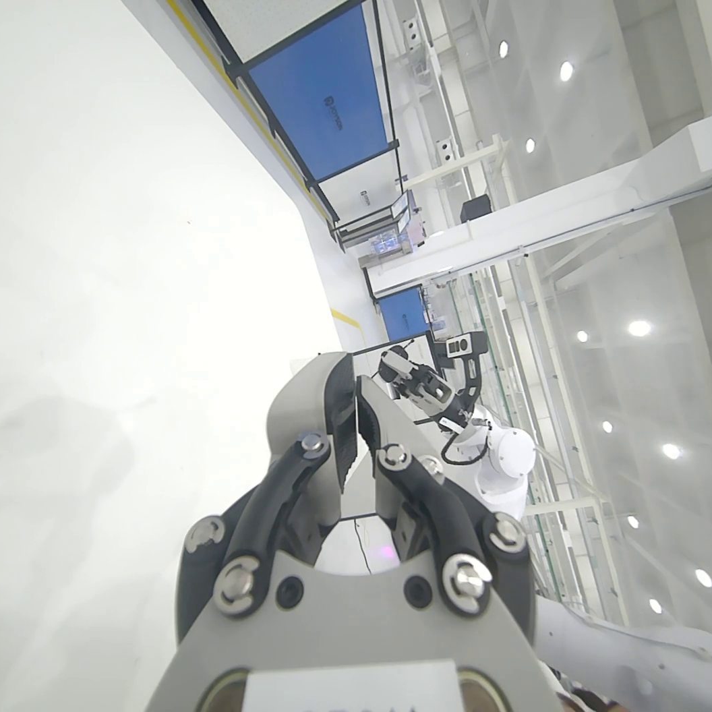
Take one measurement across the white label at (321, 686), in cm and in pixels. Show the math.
Actual size ≈ 3.2 cm
Endpoints: (246, 686), (458, 686)
Apparent size = 458 - 246 = 212 px
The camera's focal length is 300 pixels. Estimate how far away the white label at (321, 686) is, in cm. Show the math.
Depth = focal length × actual size / apparent size = 300 × 3.2 / 212 = 4.5 cm
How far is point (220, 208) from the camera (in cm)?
35.7
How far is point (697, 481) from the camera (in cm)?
282.1
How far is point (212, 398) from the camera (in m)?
0.268
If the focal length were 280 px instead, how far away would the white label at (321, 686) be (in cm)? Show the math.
Depth = focal length × actual size / apparent size = 280 × 3.2 / 212 = 4.2 cm
